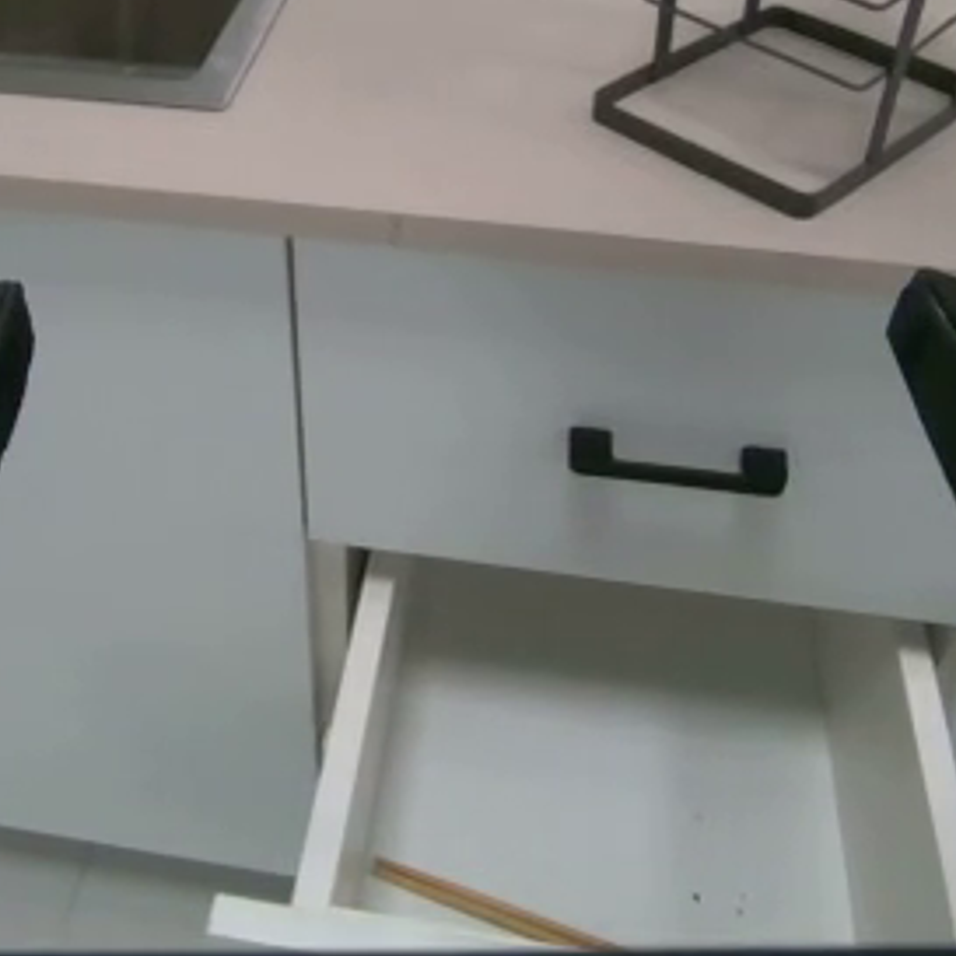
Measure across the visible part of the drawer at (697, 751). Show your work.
True size ≈ 32.2 cm
Opposite edges: (327, 751), (947, 751)
Size in the image = 947 - 327 = 620 px
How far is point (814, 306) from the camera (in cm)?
48.4
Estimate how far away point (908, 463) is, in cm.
53.7
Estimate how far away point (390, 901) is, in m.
0.661
